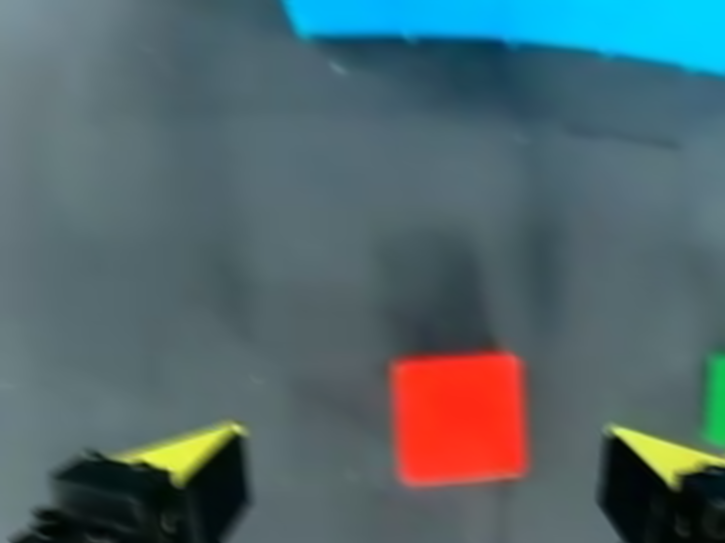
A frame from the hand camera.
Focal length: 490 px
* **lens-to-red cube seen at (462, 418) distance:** 10.8 centimetres.
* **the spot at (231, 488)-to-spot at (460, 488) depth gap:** 2.1 centimetres.
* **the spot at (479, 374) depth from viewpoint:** 10.9 centimetres.
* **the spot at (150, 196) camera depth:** 15.3 centimetres.
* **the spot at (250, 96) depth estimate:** 15.4 centimetres.
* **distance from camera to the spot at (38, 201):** 15.7 centimetres.
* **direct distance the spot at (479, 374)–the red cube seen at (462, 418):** 1.1 centimetres.
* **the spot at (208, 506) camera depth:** 9.7 centimetres.
